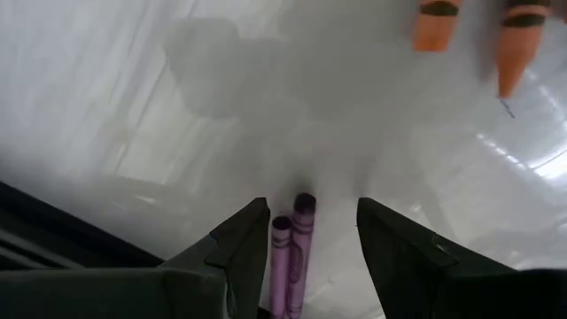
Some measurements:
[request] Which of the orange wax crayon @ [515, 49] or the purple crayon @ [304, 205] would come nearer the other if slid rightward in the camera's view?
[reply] the purple crayon
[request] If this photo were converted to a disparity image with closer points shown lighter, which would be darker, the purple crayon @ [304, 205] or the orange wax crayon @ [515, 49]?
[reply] the purple crayon
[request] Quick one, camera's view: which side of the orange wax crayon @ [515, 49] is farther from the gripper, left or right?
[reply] right
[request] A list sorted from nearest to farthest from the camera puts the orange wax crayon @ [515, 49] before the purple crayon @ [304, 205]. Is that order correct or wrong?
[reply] correct
